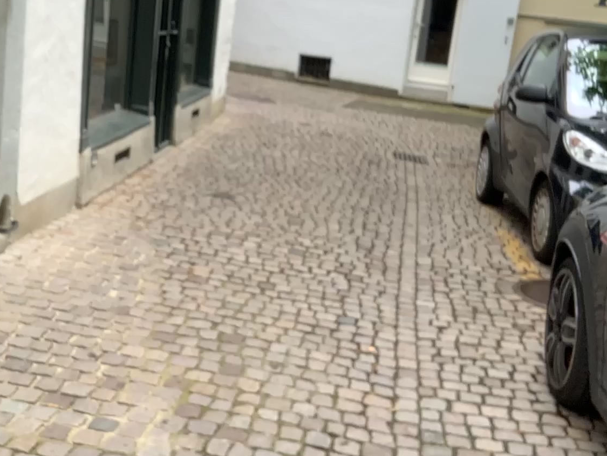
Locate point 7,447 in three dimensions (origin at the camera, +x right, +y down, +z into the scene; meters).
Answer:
(-0.90, 0.67, 2.64)

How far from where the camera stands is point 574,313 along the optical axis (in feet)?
11.2

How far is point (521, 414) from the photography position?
11.1ft

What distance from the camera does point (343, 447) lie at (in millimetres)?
2985

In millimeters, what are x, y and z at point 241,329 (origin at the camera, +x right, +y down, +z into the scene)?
(-272, 449, 3867)

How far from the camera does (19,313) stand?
3.63m

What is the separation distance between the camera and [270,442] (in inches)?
115

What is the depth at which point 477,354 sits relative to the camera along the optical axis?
3.97 m

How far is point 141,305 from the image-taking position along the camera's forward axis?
13.0 feet

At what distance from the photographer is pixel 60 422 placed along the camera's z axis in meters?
2.83

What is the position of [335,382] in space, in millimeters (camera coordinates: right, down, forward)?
(125, 610, 3482)

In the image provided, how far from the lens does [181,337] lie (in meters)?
3.67
